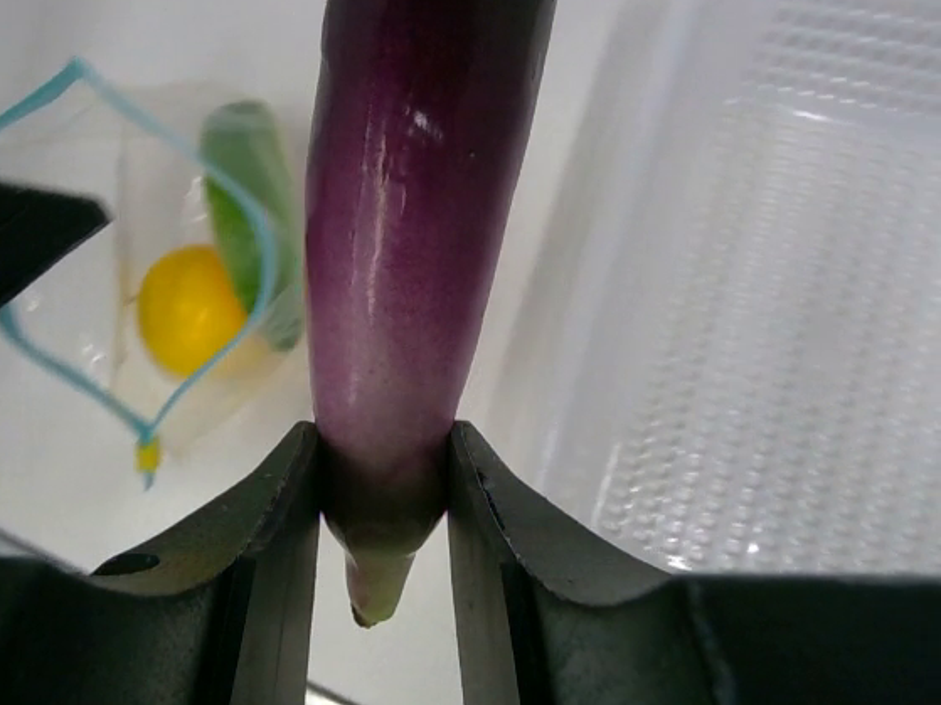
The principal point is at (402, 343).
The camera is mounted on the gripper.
Assuming the axes x right, y down, z forward, what is the location of the purple eggplant in inches relative to the camera?
Answer:
[0.2, -2.1, 4.2]
